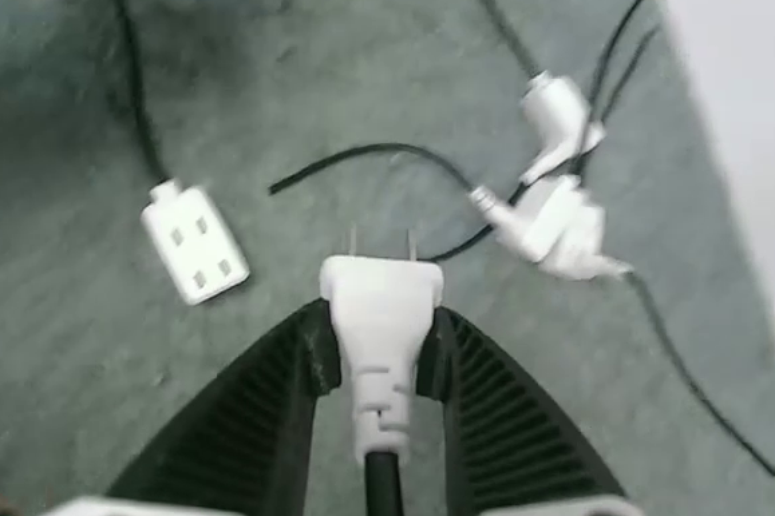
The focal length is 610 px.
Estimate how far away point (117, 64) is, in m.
0.30
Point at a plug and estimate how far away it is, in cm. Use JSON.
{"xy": [382, 308], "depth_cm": 12.9}
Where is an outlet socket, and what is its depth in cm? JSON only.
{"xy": [194, 243], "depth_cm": 28.7}
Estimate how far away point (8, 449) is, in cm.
26.3
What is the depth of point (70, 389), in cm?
27.5
